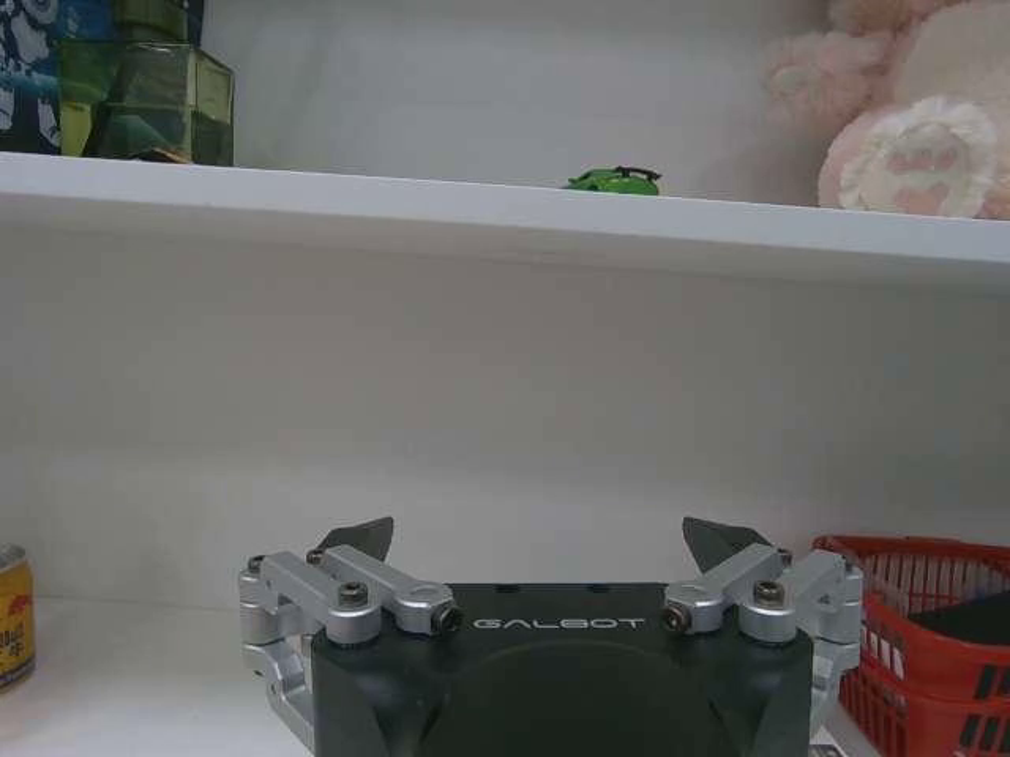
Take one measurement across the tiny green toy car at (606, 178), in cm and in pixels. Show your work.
Physical size ≈ 4.7 cm
Edges: (574, 176), (657, 182)
Size in pixels = sqrt((657 - 574)^2 + (182 - 176)^2) = 83 px
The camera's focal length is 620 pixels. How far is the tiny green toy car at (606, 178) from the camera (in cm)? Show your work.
Distance = focal length * physical size / size in pixels = 620 * 4.7 / 83 = 35.1 cm
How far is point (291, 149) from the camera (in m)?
0.504
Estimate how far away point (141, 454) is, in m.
0.544
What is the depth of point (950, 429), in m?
0.525
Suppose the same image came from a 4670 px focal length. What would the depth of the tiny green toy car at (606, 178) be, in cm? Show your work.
Distance = focal length * physical size / size in pixels = 4670 * 4.7 / 83 = 264.4 cm
